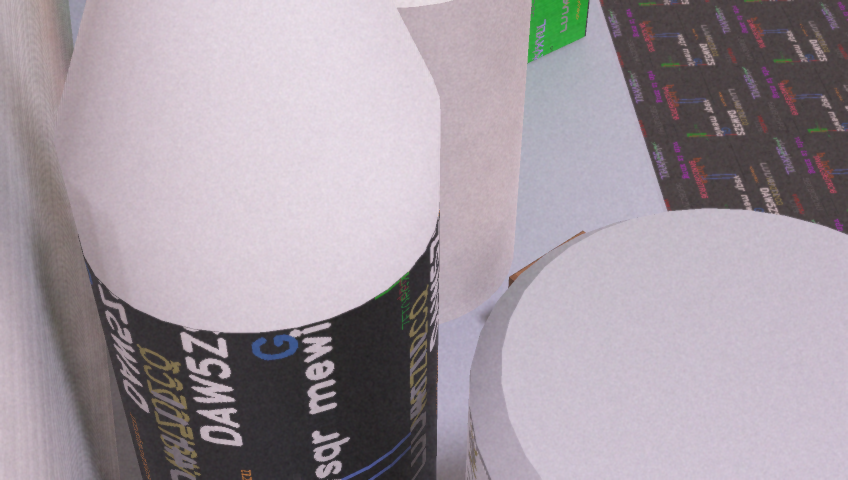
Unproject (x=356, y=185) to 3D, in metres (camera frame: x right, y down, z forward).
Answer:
(-0.009, -0.007, 0.156)

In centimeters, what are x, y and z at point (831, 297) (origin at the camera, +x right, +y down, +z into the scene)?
(5.6, 0.8, 16.4)

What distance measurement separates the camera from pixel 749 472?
0.142 m

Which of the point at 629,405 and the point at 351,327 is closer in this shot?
the point at 629,405

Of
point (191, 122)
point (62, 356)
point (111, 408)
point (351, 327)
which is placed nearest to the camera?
point (191, 122)

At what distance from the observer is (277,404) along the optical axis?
0.575ft

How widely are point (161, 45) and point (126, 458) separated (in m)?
0.158

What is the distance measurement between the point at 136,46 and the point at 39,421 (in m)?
0.055

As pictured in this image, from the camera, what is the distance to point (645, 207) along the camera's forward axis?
344 millimetres

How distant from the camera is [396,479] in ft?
0.665

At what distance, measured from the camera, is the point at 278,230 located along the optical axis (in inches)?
6.02

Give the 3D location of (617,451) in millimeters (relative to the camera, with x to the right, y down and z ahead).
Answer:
(23, 26, 144)

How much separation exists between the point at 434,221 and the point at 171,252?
4.2cm

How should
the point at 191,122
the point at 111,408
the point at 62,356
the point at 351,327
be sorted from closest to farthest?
the point at 191,122
the point at 351,327
the point at 62,356
the point at 111,408

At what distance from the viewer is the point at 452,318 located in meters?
0.311

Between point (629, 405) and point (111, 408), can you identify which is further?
point (111, 408)

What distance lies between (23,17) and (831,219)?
5.307ft

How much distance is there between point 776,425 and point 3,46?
14.1 centimetres

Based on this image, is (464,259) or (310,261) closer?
(310,261)

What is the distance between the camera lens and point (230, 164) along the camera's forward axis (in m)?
0.149

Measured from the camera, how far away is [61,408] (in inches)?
7.55

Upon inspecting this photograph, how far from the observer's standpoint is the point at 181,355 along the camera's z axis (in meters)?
0.170

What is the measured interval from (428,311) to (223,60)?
60 millimetres
